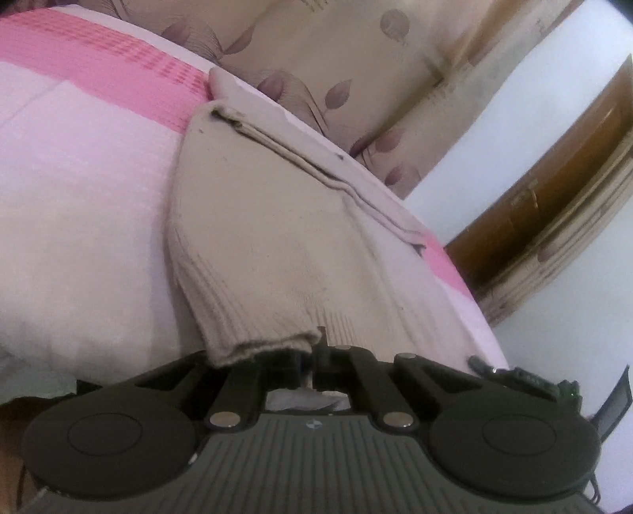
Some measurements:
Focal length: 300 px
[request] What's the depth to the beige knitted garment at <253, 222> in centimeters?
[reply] Roughly 20.1cm.
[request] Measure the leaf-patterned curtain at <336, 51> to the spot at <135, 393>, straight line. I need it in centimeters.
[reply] Roughly 68.2cm.
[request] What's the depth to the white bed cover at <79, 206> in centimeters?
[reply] Roughly 11.5cm.
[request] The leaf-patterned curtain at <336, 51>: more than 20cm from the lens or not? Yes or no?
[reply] Yes.
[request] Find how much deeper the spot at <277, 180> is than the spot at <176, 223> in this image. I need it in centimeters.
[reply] Roughly 13.9cm.
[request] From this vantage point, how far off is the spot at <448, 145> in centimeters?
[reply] Roughly 73.9cm.
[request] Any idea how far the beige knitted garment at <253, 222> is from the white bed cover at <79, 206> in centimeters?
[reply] Roughly 11.8cm.
